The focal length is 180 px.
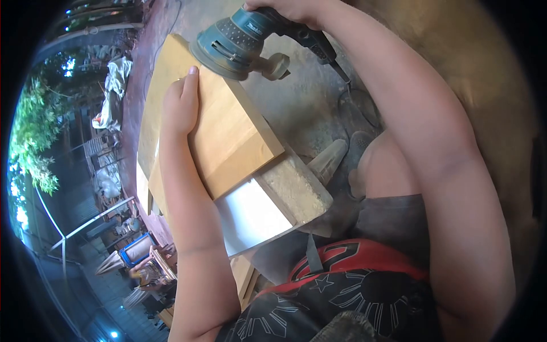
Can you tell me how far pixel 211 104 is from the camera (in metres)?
0.24

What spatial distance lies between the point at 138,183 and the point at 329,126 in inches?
45.87

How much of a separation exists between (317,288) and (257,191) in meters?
0.19

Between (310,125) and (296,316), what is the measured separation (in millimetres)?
702

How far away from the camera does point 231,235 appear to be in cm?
39.0

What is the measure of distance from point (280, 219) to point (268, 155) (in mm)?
126

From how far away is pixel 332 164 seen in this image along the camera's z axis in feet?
1.40

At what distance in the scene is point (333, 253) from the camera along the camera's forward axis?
11.89 inches

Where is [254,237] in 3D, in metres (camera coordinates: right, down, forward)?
(-0.045, 0.127, 0.356)

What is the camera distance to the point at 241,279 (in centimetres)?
77.0

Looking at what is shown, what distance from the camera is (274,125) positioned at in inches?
31.61

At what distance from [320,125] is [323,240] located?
465 millimetres

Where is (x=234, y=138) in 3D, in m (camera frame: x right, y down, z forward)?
(-0.061, -0.056, 0.245)

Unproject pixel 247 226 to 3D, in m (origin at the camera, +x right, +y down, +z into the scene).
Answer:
(-0.060, 0.101, 0.354)

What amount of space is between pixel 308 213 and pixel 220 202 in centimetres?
19.3

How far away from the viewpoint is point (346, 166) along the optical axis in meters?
0.72

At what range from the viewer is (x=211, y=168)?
0.29m

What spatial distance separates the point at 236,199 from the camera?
1.122 ft
